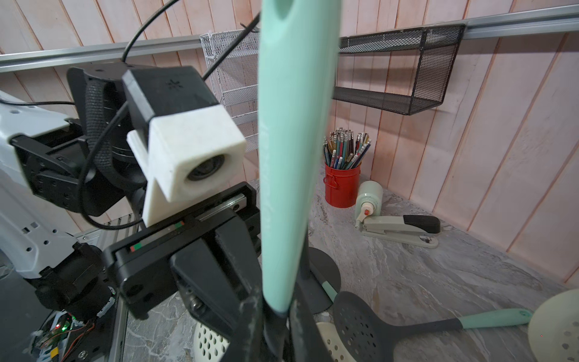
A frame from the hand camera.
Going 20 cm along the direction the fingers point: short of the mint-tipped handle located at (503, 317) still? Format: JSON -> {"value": false}
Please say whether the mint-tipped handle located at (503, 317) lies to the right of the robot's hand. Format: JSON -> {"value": true}
